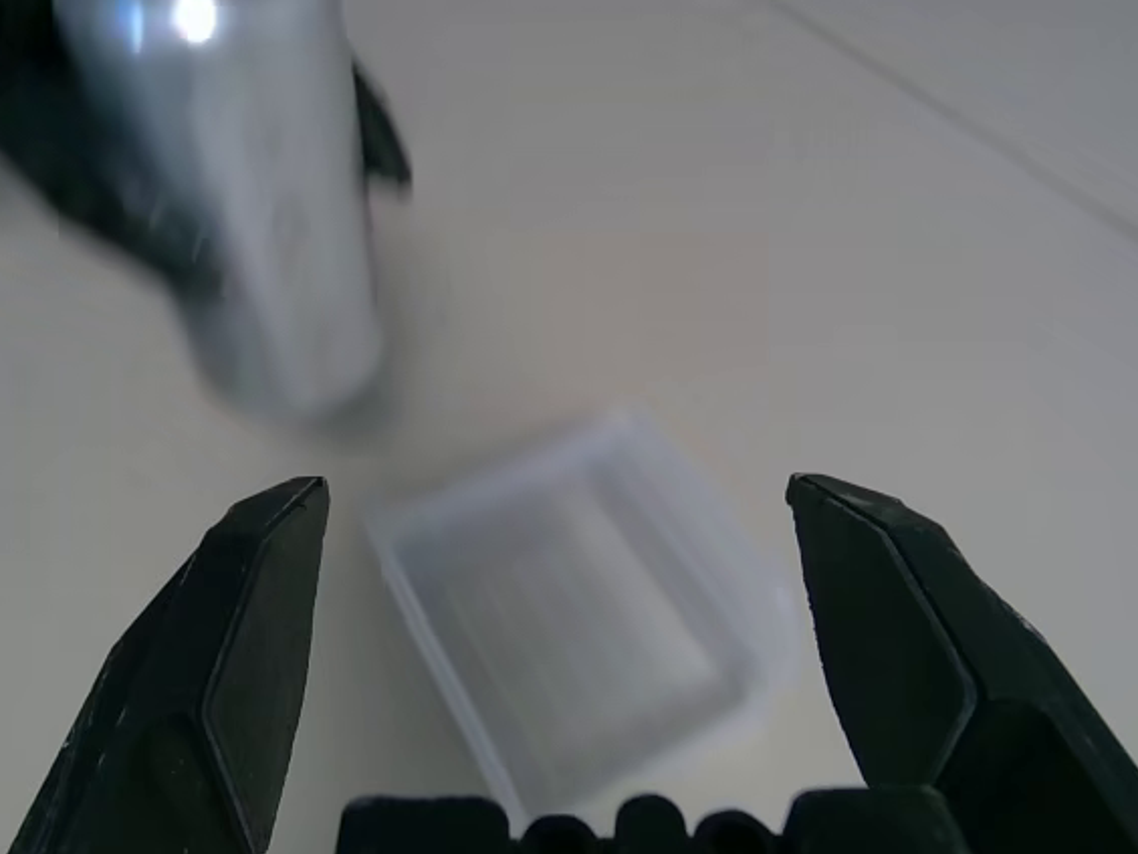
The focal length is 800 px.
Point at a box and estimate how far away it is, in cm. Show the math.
Position in the image: (574, 620)
Edges: (511, 454), (665, 752)
Size in the image = √((665 − 511)² + (752 − 454)²) = 335 px
Real size ≈ 12.3 cm
Distance from the camera = focal length × real size ÷ size in the image = 800 × 12.3 ÷ 335 = 29.4 cm
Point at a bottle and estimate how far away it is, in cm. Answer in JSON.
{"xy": [259, 198], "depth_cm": 18.6}
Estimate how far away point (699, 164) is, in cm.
45.2
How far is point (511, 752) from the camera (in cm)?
24.4
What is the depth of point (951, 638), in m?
0.082
